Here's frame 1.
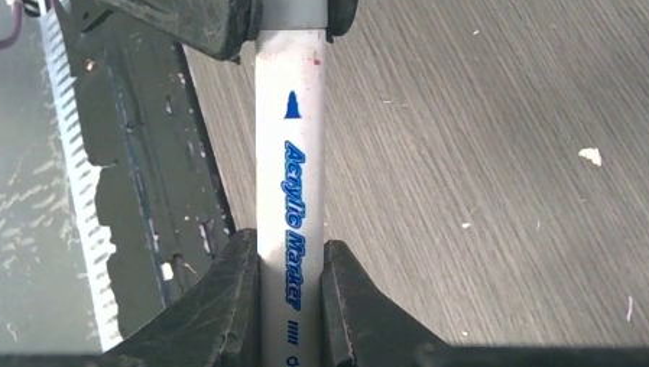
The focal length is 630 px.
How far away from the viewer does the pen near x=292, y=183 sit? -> 0.113 metres
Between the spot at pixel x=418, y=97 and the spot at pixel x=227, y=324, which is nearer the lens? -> The spot at pixel x=227, y=324
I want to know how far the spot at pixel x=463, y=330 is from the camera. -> 0.290 metres
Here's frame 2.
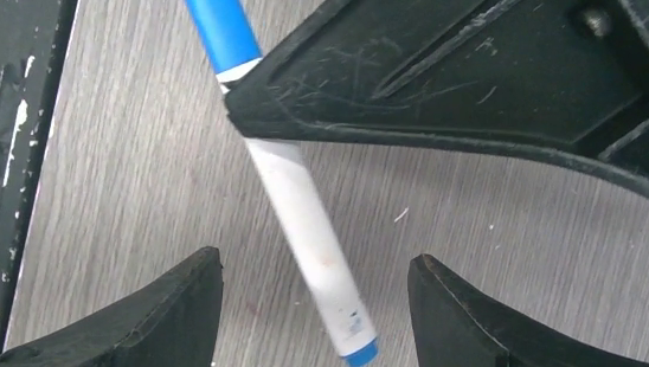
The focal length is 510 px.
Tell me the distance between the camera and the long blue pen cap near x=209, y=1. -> 0.122 metres
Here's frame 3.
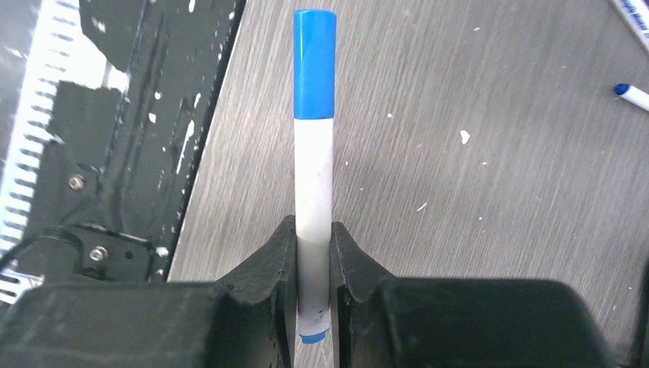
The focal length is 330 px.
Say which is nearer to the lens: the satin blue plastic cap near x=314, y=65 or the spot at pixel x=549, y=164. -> The satin blue plastic cap near x=314, y=65
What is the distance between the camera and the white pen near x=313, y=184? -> 0.108 metres
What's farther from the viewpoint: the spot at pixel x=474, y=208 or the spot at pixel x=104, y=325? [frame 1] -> The spot at pixel x=104, y=325
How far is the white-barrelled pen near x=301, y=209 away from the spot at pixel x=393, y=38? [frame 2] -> 0.050 metres
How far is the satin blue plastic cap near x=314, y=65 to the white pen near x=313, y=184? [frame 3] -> 0.037 metres
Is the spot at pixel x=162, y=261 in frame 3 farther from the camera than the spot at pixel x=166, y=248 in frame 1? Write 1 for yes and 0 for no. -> 0
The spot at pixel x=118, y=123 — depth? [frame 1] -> 0.440 metres
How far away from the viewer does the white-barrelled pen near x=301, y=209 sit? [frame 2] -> 0.137 metres
